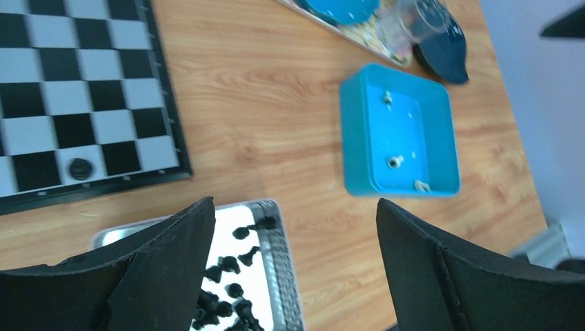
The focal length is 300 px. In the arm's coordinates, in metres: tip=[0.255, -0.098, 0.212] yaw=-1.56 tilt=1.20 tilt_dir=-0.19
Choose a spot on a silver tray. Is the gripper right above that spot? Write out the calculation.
Silver tray: at (281, 279)
Spot straight below the gripper: (210, 226)
Error right in the picture ≈ 0.082 m
Error up in the picture ≈ -0.057 m
Picture right, in the arm's axes = (cos(yaw), sin(yaw)) = (cos(-1.56), sin(-1.56)) = (0.011, -1.000)
Picture up, in the arm's axes = (-sin(yaw), cos(yaw)) = (1.000, 0.011)
Move = error right * picture right + error up * picture up = 0.082 * (0.011, -1.000) + (-0.057) * (1.000, 0.011) = (-0.056, -0.083) m
New position = tip + move = (0.255, -0.098) + (-0.056, -0.083) = (0.199, -0.181) m
Distance to move = sqrt((-0.056)^2 + (-0.083)^2) = 0.100 m
Lined up (within 0.02 m)? 0.100 >= 0.02, so no
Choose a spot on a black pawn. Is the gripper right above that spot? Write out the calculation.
Black pawn: at (246, 258)
Spot straight below the gripper: (210, 226)
Error right in the picture ≈ 0.042 m
Error up in the picture ≈ -0.033 m
Picture right, in the arm's axes = (cos(yaw), sin(yaw)) = (cos(-1.56), sin(-1.56)) = (0.011, -1.000)
Picture up, in the arm's axes = (-sin(yaw), cos(yaw)) = (1.000, 0.011)
Move = error right * picture right + error up * picture up = 0.042 * (0.011, -1.000) + (-0.033) * (1.000, 0.011) = (-0.033, -0.042) m
New position = tip + move = (0.255, -0.098) + (-0.033, -0.042) = (0.222, -0.140) m
Distance to move = sqrt((-0.033)^2 + (-0.042)^2) = 0.053 m
Lined up (within 0.02 m)? 0.053 >= 0.02, so no
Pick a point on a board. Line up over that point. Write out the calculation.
Board: at (88, 108)
Spot straight below the gripper: (210, 226)
Error right in the picture ≈ -0.127 m
Error up in the picture ≈ 0.102 m
Picture right, in the arm's axes = (cos(yaw), sin(yaw)) = (cos(-1.56), sin(-1.56)) = (0.011, -1.000)
Picture up, in the arm's axes = (-sin(yaw), cos(yaw)) = (1.000, 0.011)
Move = error right * picture right + error up * picture up = -0.127 * (0.011, -1.000) + 0.102 * (1.000, 0.011) = (0.101, 0.128) m
New position = tip + move = (0.255, -0.098) + (0.101, 0.128) = (0.356, 0.030) m
Distance to move = sqrt(0.101^2 + 0.128^2) = 0.163 m
Lined up to begin with (within 0.02 m)? 0.163 >= 0.02, so no
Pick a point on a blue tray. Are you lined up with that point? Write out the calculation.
Blue tray: at (403, 129)
Spot straight below the gripper: (210, 226)
Error right in the picture ≈ 0.309 m
Error up in the picture ≈ 0.177 m
Picture right, in the arm's axes = (cos(yaw), sin(yaw)) = (cos(-1.56), sin(-1.56)) = (0.011, -1.000)
Picture up, in the arm's axes = (-sin(yaw), cos(yaw)) = (1.000, 0.011)
Move = error right * picture right + error up * picture up = 0.309 * (0.011, -1.000) + 0.177 * (1.000, 0.011) = (0.180, -0.307) m
New position = tip + move = (0.255, -0.098) + (0.180, -0.307) = (0.435, -0.405) m
Distance to move = sqrt(0.180^2 + (-0.307)^2) = 0.356 m
Lined up (within 0.02 m)? 0.356 >= 0.02, so no
